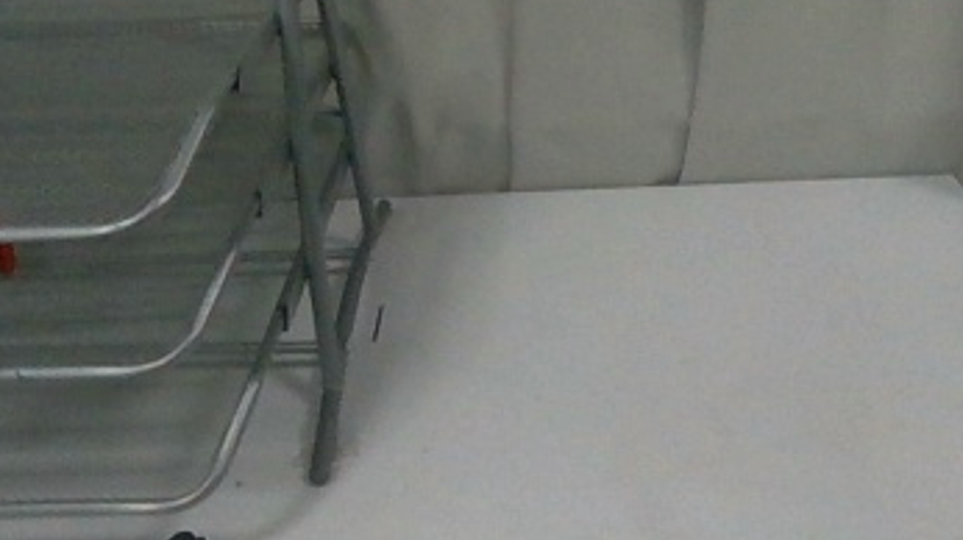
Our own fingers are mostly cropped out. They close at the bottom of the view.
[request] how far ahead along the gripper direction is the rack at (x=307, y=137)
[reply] About 40.5 cm.
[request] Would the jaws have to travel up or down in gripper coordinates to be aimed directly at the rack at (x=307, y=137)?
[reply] Down.
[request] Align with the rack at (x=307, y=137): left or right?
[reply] Left.
